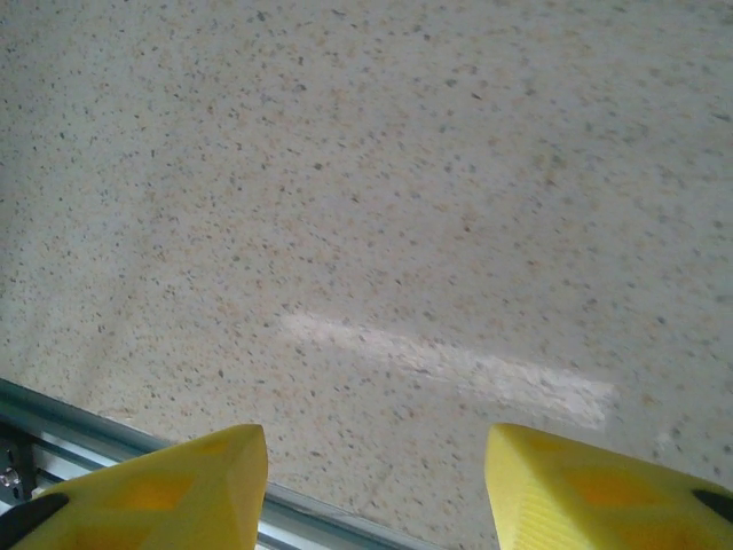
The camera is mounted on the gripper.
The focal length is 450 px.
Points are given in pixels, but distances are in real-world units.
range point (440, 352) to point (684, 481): 14.8 cm
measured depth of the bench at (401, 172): 20.1 cm
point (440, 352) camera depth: 21.3 cm
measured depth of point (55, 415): 34.4 cm
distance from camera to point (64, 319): 31.1 cm
